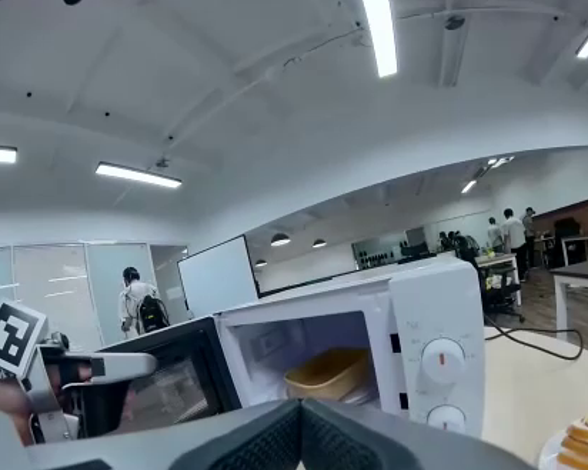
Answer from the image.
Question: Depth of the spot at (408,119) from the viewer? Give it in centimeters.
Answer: Looks like 272.1 cm.

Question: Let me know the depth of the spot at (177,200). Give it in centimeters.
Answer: Roughly 416.1 cm.

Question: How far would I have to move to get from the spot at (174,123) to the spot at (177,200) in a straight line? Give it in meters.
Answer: Estimated: 1.866 m.

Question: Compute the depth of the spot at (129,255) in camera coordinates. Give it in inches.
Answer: 127.1 in, roughly.

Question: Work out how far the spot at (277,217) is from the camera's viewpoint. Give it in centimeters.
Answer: Looks like 342.0 cm.

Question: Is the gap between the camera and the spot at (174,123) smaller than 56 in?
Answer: no

